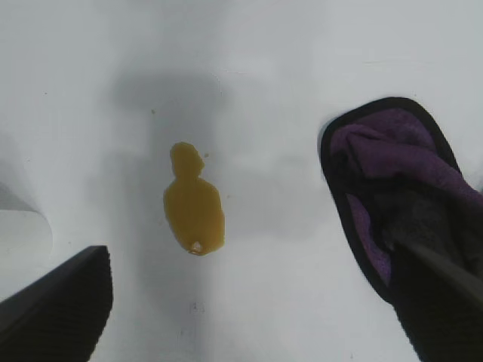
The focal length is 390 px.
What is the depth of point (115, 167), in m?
0.314
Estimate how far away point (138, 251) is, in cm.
30.0
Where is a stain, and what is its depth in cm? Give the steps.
Pixel: (195, 216)
Endpoints: (179, 142), (203, 254)
Size in pixels = √((203 − 179)² + (254 − 142)²) = 115 px
Actual size ≈ 8.7 cm
Distance = focal length × actual size / size in pixels = 390 × 8.7 / 115 = 29.5 cm
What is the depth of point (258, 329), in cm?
26.7
